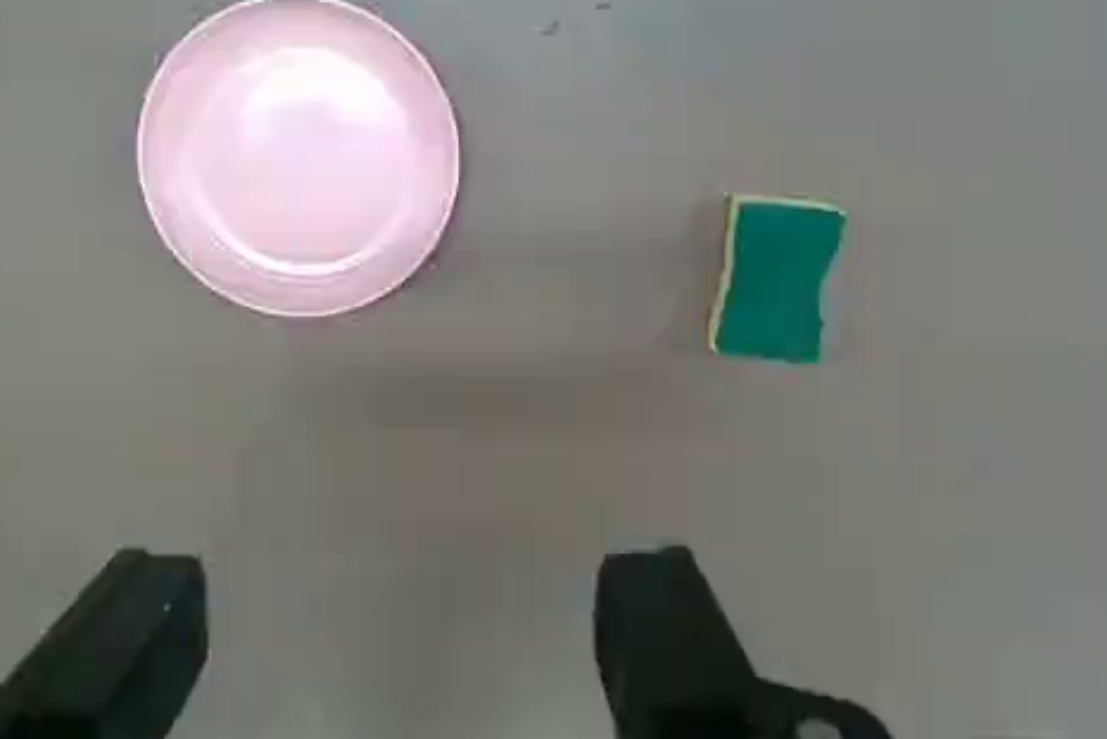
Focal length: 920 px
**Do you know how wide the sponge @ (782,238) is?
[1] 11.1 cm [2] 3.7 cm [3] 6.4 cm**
[3]

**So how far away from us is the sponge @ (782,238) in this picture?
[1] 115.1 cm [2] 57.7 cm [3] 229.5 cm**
[2]

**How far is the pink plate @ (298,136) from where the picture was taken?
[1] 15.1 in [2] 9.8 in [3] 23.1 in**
[3]

